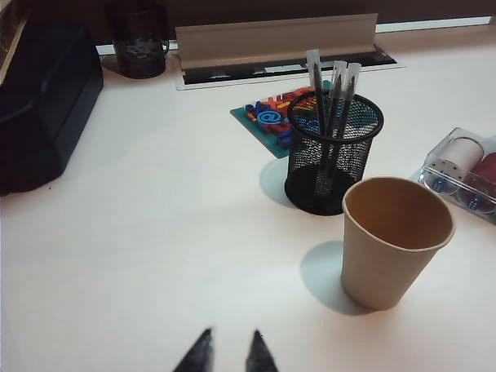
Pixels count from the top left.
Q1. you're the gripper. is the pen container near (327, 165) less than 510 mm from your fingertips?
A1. yes

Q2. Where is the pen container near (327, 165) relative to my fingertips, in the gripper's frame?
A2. right: 62 mm, down: 62 mm and forward: 252 mm

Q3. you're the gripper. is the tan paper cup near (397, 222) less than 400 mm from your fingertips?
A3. yes

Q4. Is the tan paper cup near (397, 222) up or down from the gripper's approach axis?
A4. down

